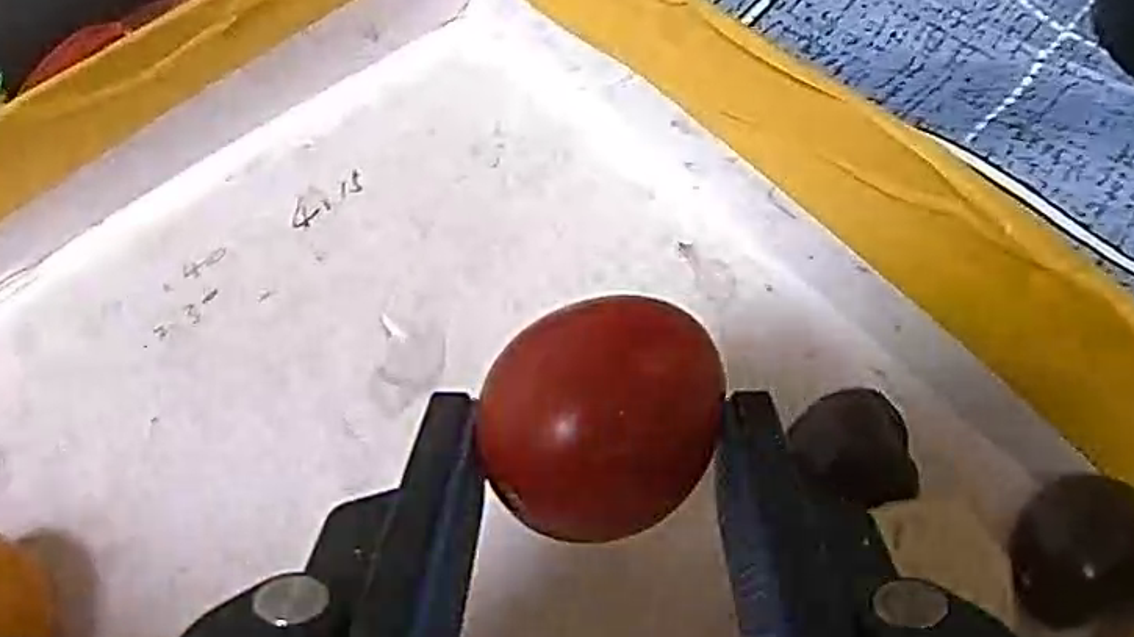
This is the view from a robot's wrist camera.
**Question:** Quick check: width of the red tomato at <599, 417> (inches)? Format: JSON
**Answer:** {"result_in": 1.1}

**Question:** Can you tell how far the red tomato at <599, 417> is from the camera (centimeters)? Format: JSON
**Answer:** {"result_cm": 10.6}

